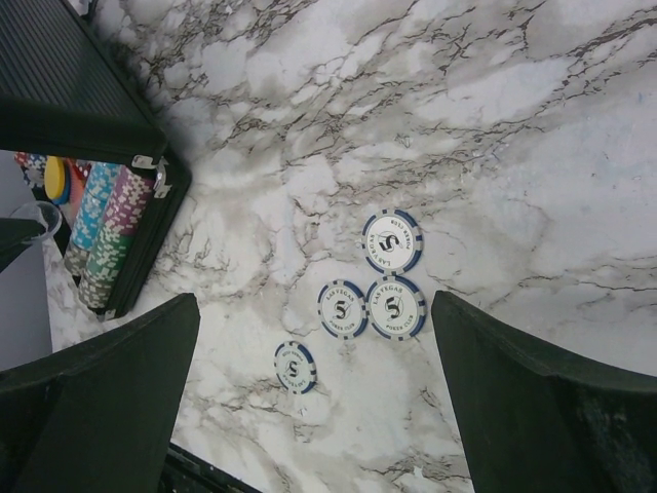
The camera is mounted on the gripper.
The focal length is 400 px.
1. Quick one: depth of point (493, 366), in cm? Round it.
9
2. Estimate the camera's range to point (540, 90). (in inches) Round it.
7
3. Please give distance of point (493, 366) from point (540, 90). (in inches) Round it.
6
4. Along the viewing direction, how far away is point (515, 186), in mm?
200
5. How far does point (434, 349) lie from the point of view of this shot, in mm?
234
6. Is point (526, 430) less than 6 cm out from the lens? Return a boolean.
False
